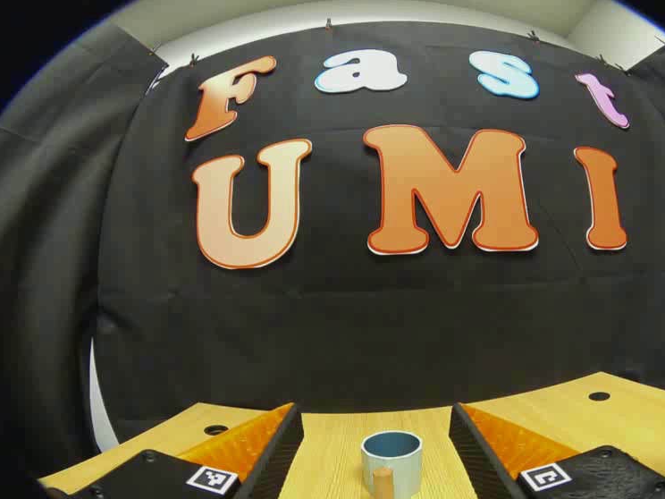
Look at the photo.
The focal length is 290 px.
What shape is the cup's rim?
Round.
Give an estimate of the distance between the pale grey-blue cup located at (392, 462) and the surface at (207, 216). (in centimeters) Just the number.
59.6
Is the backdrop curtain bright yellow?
No, it's black.
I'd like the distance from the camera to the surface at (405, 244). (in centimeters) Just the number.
50.6
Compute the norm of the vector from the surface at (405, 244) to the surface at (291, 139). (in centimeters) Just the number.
35.0
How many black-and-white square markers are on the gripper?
Two.
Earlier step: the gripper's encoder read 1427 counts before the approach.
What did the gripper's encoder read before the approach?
It read 1427 counts.
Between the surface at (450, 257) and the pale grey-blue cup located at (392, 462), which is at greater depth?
surface at (450, 257)
